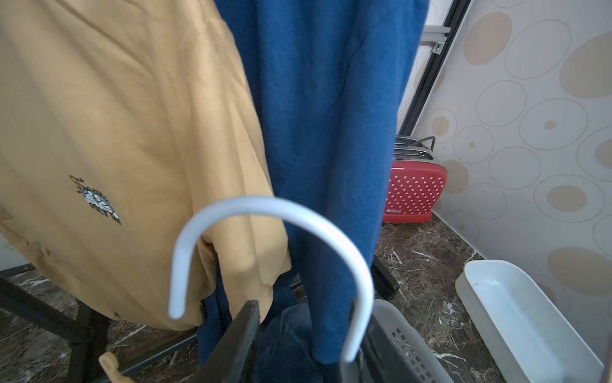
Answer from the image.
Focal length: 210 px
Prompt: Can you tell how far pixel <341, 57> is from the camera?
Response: 10.9 cm

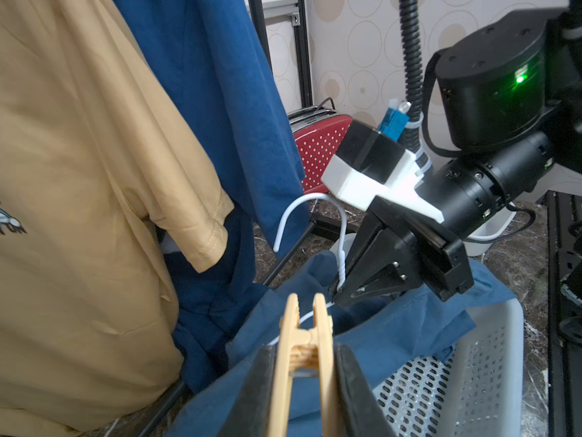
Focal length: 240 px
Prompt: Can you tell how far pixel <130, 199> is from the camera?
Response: 21.2 cm

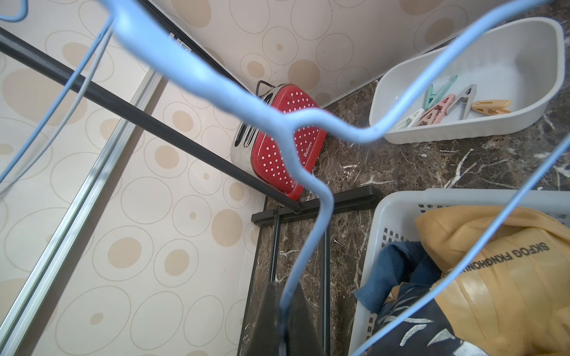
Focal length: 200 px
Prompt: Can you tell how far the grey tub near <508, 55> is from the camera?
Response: 33.7 cm

